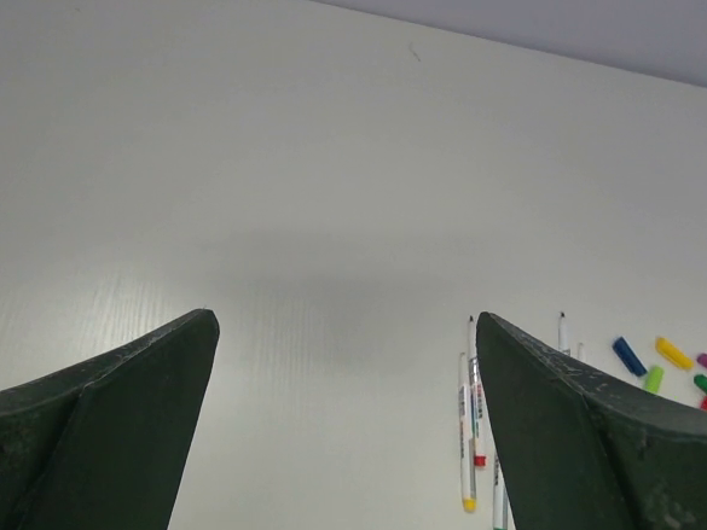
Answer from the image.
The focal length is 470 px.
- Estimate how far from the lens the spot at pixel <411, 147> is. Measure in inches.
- 21.0 inches
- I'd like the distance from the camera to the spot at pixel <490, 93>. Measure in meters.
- 0.608 meters
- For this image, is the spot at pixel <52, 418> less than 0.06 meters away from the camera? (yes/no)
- no
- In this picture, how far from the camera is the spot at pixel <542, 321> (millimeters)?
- 472 millimeters
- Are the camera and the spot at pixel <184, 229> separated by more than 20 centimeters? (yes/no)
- yes
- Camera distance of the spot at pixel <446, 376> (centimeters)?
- 42.2 centimeters
